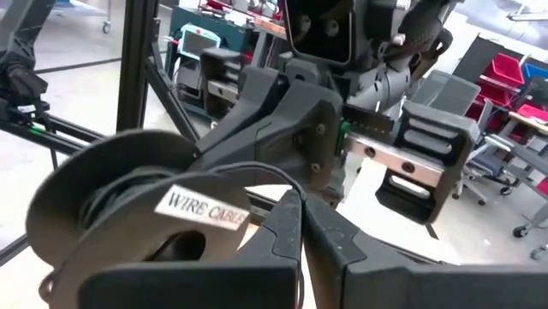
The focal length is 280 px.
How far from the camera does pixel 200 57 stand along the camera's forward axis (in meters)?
0.198

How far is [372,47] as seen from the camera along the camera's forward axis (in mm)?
149

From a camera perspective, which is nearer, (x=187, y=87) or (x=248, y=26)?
(x=248, y=26)

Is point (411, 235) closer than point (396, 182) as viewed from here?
No

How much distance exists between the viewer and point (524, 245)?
2.530 meters

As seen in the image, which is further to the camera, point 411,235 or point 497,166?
point 497,166

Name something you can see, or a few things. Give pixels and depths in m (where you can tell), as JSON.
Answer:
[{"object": "white label", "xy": [205, 209], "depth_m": 0.092}, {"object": "grey spool", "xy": [111, 202]}]

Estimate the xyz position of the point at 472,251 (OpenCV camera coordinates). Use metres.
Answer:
(1.561, 0.753, 2.175)

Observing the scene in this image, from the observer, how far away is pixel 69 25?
11.793 feet

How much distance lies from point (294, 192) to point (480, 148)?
3.549 metres

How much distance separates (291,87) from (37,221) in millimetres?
110

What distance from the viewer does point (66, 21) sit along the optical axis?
364.0cm

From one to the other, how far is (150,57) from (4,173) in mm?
1445

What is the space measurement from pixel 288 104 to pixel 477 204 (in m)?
3.684

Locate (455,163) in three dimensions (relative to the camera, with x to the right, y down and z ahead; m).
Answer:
(0.079, 0.003, 0.120)

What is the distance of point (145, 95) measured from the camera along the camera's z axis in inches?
18.43

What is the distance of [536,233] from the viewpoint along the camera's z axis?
9.220 feet

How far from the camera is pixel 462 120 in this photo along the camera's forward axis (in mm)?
121
